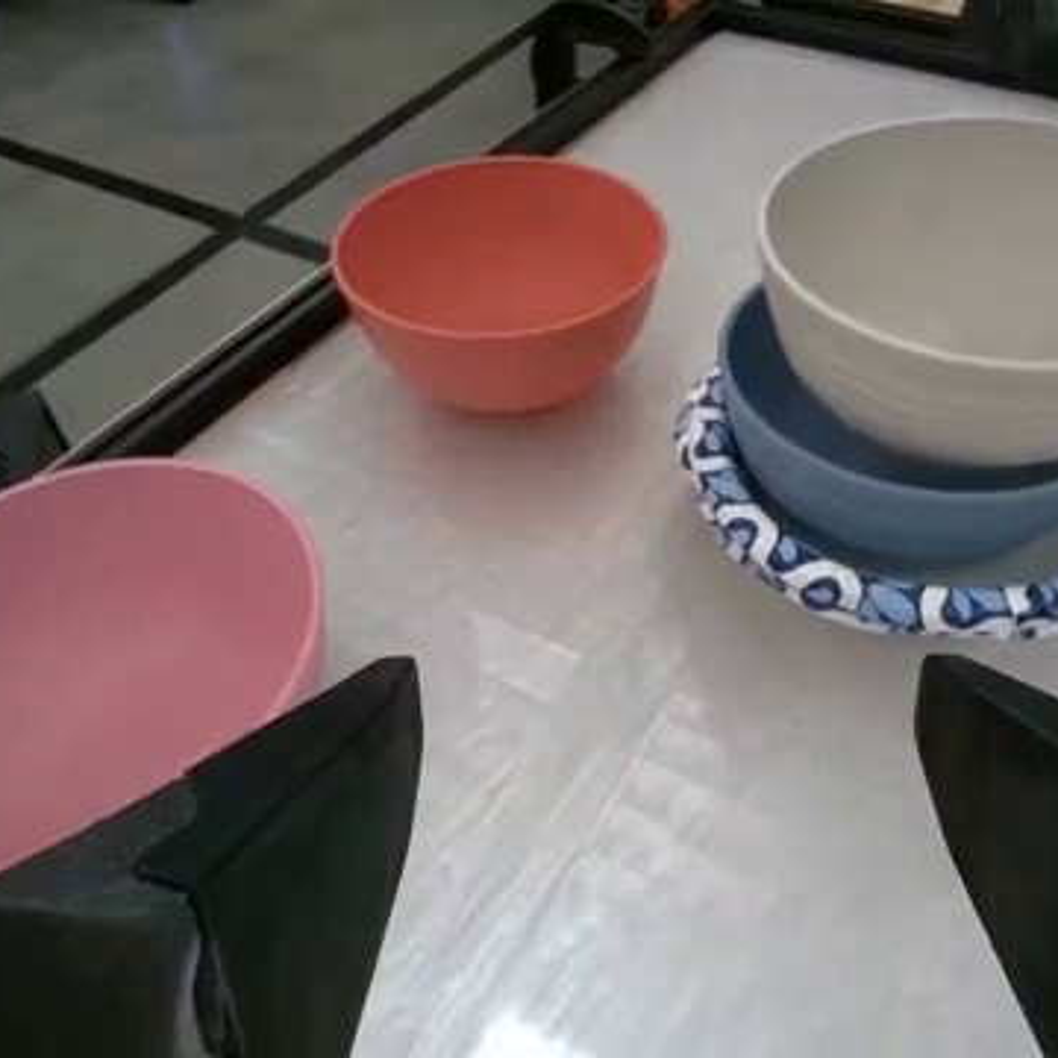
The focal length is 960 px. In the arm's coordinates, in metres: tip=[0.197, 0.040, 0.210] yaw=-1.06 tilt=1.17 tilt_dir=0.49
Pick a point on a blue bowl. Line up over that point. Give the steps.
Blue bowl: at (921, 512)
Where the gripper would land: below the image
Error right in the image ≈ 0.103 m
Error up in the image ≈ 0.163 m
Image right, in the arm's axes = (cos(yaw), sin(yaw)) = (cos(-1.06), sin(-1.06)) = (0.489, -0.872)
Image up, in the arm's axes = (-sin(yaw), cos(yaw)) = (0.872, 0.489)
Move = error right × image right + error up × image up = 0.103 × (0.489, -0.872) + 0.163 × (0.872, 0.489) = (0.193, -0.010) m
Goal = tip + move = (0.197, 0.040) + (0.193, -0.010) = (0.390, 0.030) m
Length of the move = √(0.193² + (-0.010)²) = 0.193 m
Lined up already (within 0.02 m)? 0.193 ≥ 0.02, so no
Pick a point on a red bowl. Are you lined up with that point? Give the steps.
Red bowl: at (498, 260)
Where the gripper would land: below the image
Error right in the image ≈ -0.049 m
Error up in the image ≈ 0.390 m
Image right, in the arm's axes = (cos(yaw), sin(yaw)) = (cos(-1.06), sin(-1.06)) = (0.489, -0.872)
Image up, in the arm's axes = (-sin(yaw), cos(yaw)) = (0.872, 0.489)
Move = error right × image right + error up × image up = -0.049 × (0.489, -0.872) + 0.390 × (0.872, 0.489) = (0.316, 0.233) m
Goal = tip + move = (0.197, 0.040) + (0.316, 0.233) = (0.513, 0.273) m
Length of the move = √(0.316² + 0.233²) = 0.393 m
Lined up (within 0.02 m)? 0.393 ≥ 0.02, so no
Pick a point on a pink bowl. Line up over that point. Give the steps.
Pink bowl: at (80, 636)
Where the gripper would land: below the image
Error right in the image ≈ -0.185 m
Error up in the image ≈ 0.157 m
Image right, in the arm's axes = (cos(yaw), sin(yaw)) = (cos(-1.06), sin(-1.06)) = (0.489, -0.872)
Image up, in the arm's axes = (-sin(yaw), cos(yaw)) = (0.872, 0.489)
Move = error right × image right + error up × image up = -0.185 × (0.489, -0.872) + 0.157 × (0.872, 0.489) = (0.046, 0.238) m
Goal = tip + move = (0.197, 0.040) + (0.046, 0.238) = (0.243, 0.278) m
Length of the move = √(0.046² + 0.238²) = 0.242 m
Lined up already (within 0.02 m)? 0.242 ≥ 0.02, so no
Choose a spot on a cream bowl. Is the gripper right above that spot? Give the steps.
Cream bowl: at (947, 233)
Where the gripper would land: below the image
Error right in the image ≈ 0.133 m
Error up in the image ≈ 0.281 m
Image right, in the arm's axes = (cos(yaw), sin(yaw)) = (cos(-1.06), sin(-1.06)) = (0.489, -0.872)
Image up, in the arm's axes = (-sin(yaw), cos(yaw)) = (0.872, 0.489)
Move = error right × image right + error up × image up = 0.133 × (0.489, -0.872) + 0.281 × (0.872, 0.489) = (0.310, 0.021) m
Goal = tip + move = (0.197, 0.040) + (0.310, 0.021) = (0.507, 0.061) m
Length of the move = √(0.310² + 0.021²) = 0.311 m
Lined up (within 0.02 m)? 0.311 ≥ 0.02, so no
